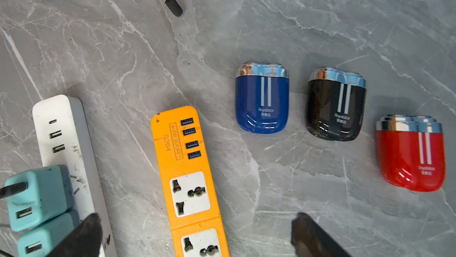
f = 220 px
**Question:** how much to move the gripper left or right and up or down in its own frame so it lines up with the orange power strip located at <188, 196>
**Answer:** 0.4 inches left, 3.3 inches down.

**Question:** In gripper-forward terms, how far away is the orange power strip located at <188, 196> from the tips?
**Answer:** 3.4 inches.

